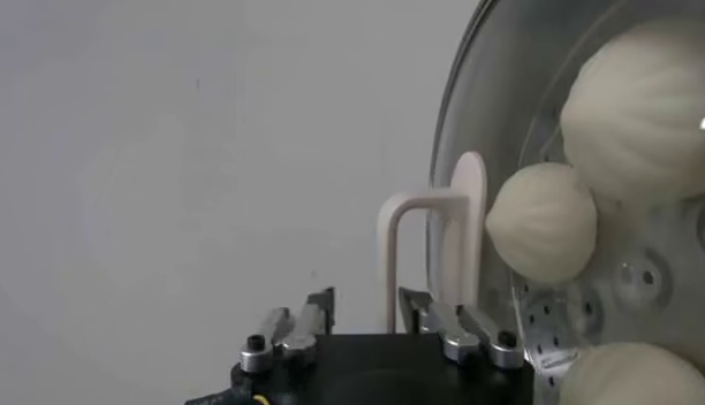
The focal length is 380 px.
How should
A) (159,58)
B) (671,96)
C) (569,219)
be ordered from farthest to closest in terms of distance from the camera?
1. (159,58)
2. (569,219)
3. (671,96)

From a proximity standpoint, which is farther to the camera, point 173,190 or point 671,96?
point 173,190

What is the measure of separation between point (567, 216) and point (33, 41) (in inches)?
22.19

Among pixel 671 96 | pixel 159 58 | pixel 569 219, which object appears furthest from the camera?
pixel 159 58

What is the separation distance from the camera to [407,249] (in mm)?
478

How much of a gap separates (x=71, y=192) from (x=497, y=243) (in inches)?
18.90

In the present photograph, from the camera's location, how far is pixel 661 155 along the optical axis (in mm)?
148

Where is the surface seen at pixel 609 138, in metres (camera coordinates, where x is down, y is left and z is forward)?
(-0.027, -0.107, 0.157)

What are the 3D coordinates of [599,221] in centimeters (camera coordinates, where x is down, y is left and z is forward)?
(1.1, -14.2, 21.6)

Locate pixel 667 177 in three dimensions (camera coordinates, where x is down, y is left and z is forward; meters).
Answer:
(-0.010, -0.127, 0.151)

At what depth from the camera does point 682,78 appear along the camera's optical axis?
0.145m

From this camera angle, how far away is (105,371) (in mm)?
478

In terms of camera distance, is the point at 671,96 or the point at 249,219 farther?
the point at 249,219

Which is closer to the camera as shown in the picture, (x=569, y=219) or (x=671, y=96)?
(x=671, y=96)

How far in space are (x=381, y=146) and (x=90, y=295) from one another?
40.7 centimetres

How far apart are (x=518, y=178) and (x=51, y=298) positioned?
549 millimetres

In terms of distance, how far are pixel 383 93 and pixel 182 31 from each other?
0.792ft

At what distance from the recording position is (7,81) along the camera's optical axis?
1.419 feet

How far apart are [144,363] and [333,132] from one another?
1.251 feet

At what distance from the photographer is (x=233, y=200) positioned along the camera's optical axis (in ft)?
1.507

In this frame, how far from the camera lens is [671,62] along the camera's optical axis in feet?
0.487

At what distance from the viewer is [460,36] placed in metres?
0.446

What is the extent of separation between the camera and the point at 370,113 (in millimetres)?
454
